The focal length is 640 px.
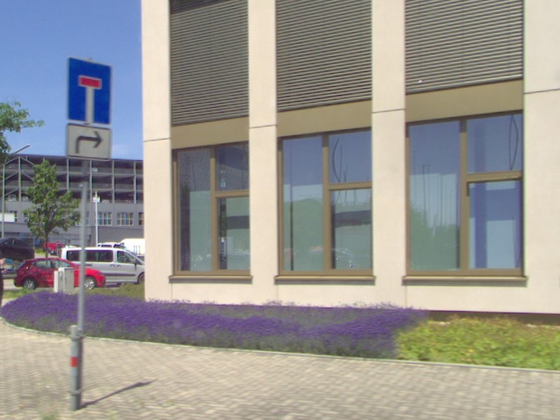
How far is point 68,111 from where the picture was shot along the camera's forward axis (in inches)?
223

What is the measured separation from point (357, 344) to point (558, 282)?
4922mm

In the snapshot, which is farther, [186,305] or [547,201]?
[186,305]

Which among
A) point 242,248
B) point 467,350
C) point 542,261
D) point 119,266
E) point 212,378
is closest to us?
point 212,378

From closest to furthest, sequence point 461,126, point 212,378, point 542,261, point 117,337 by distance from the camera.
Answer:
point 212,378 < point 117,337 < point 542,261 < point 461,126

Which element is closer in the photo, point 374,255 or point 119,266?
point 374,255

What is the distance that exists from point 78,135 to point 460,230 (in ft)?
30.6

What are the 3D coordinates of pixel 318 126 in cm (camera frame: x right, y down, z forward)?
(75, -172, 1428)

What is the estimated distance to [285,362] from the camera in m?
9.19

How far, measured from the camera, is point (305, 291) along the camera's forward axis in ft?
46.2

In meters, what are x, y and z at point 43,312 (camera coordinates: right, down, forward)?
(-4.66, 1.93, 11.92)

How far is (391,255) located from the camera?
13485mm

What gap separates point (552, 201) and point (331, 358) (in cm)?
558

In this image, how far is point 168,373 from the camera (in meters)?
8.37

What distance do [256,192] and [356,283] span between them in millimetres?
2915

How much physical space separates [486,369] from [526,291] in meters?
4.32

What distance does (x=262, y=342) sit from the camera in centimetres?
992

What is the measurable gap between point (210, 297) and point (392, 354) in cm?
633

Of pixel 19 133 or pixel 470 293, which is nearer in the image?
pixel 470 293

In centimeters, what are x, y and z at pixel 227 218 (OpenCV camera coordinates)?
(-156, 22, 1865)

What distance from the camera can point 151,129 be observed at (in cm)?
1565

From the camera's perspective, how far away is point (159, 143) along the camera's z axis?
15.5 meters

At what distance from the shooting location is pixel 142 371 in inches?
333
